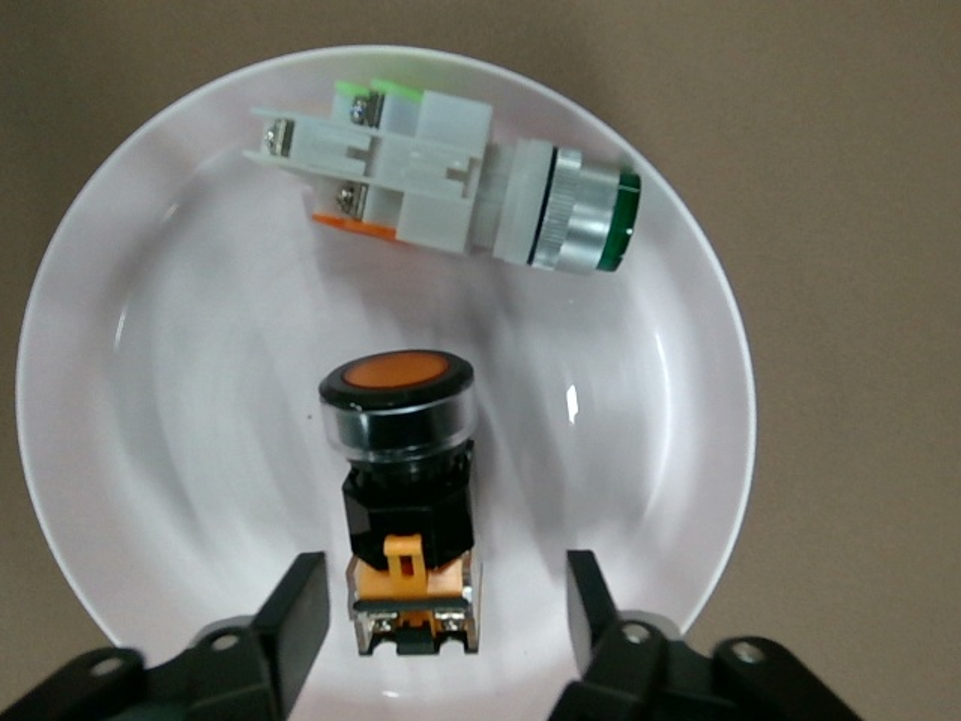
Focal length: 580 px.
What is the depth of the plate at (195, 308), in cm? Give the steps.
Physical size: about 18.1 cm
Edge pixels: (17, 383), (751, 383)
Size in pixels = 751 - 17 = 734 px
Distance from the camera = focal length * physical size / size in pixels = 580 * 18.1 / 734 = 14.3 cm
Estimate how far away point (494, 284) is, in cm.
15.4
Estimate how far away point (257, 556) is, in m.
0.169
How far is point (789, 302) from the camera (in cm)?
15.3
